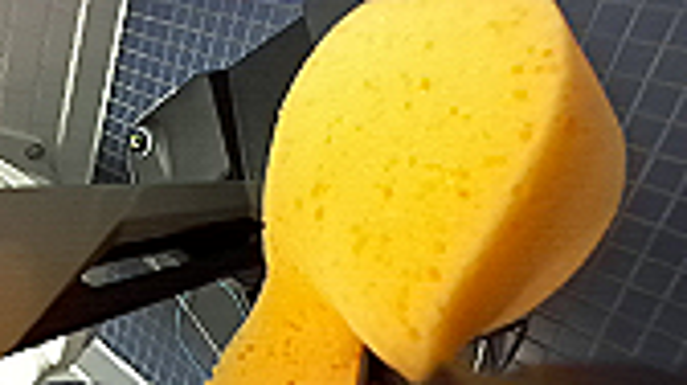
From the lens, pixel (71, 169) is about 43.7 inches away.
Pixel (644, 79) lies at a distance from pixel (104, 104) of about 52.2 inches.
Pixel (644, 79) is at a depth of 21.9 inches.
From the viewpoint of this photo, pixel (615, 354) is 23.4 inches away.
The real-world distance between pixel (680, 313) and pixel (615, 354) is approximately 4.6 inches.
The depth of pixel (38, 112) is 38.7 inches.
